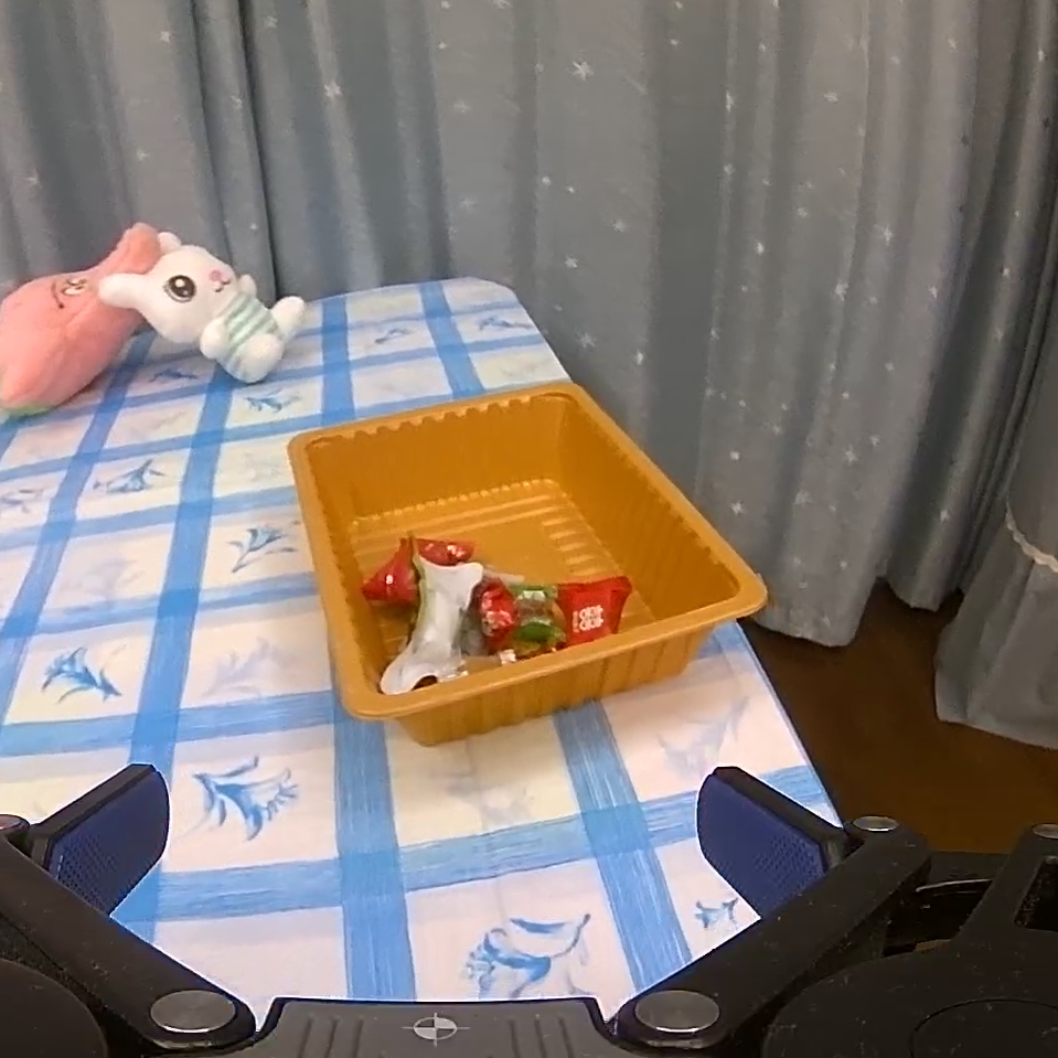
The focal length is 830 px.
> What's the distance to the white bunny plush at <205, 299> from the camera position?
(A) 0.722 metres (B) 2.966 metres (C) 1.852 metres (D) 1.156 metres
A
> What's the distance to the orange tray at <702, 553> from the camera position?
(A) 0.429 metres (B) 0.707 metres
A
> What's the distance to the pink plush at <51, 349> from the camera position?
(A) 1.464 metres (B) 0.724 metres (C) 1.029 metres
B
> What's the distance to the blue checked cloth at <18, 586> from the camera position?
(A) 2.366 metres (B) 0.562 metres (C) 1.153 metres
B
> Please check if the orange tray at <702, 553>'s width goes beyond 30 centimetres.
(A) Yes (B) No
B
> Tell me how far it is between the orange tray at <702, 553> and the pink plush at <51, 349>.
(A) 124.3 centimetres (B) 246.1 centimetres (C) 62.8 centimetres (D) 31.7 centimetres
C
